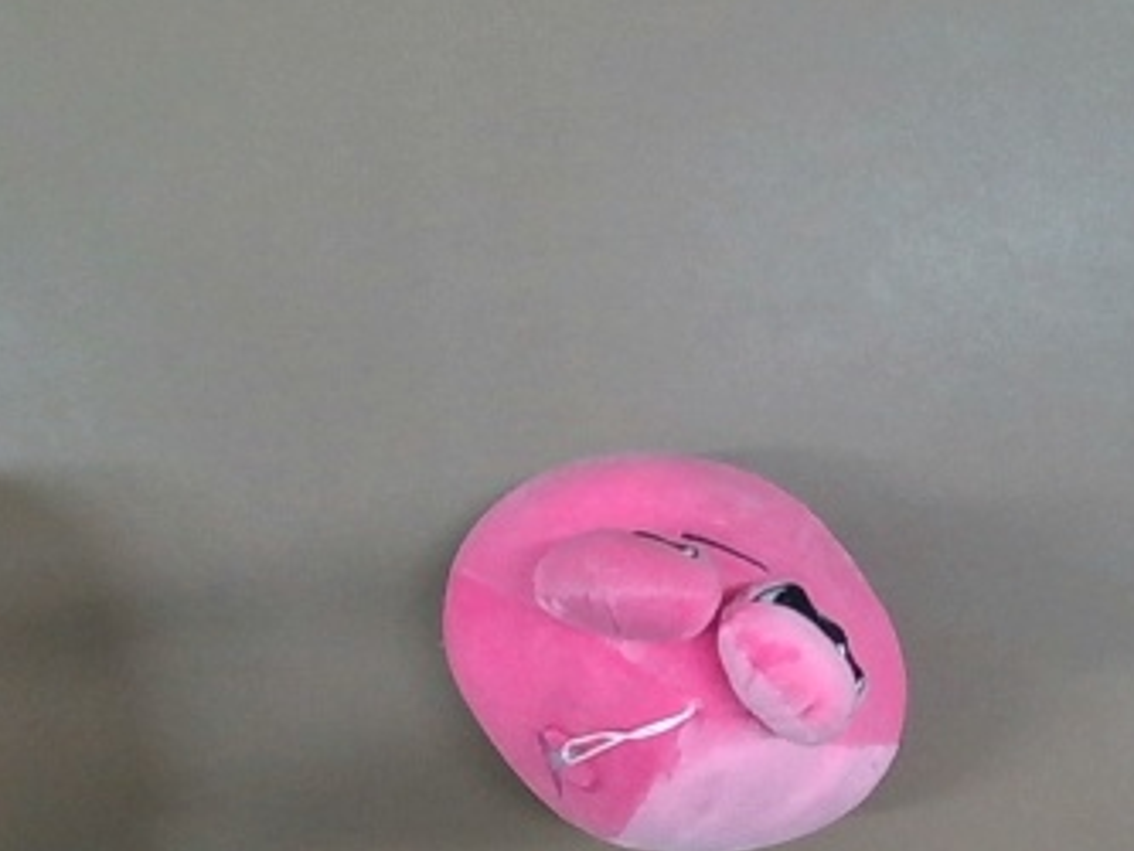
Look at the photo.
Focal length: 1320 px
the toy seen at column 672, row 648 width, estimated:
15.3 cm
